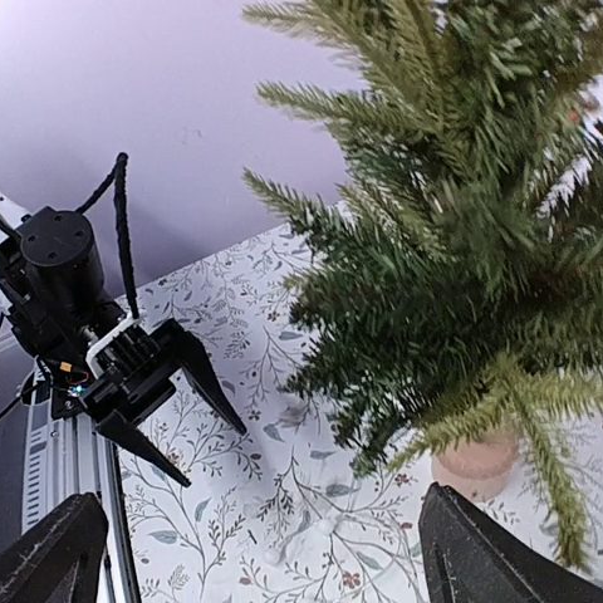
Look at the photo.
<question>How far should the end effector advance along its axis to be level with the tree?</question>
<answer>About 10.6 centimeters</answer>
<question>Sideways distance, fingertips to the tree?</question>
<answer>Right: 10.4 centimeters</answer>
